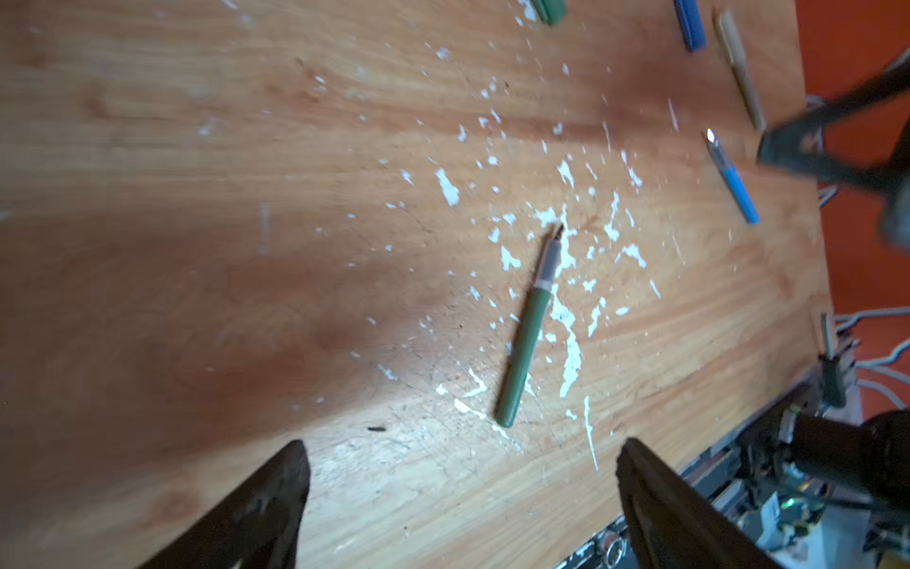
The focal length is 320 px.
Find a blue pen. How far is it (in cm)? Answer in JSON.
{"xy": [728, 170], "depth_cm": 33.4}
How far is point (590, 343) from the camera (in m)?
0.233
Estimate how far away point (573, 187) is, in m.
0.233
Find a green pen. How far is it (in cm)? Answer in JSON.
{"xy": [532, 321], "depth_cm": 20.1}
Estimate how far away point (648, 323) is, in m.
0.267
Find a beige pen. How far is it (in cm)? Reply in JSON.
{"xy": [725, 26], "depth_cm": 34.8}
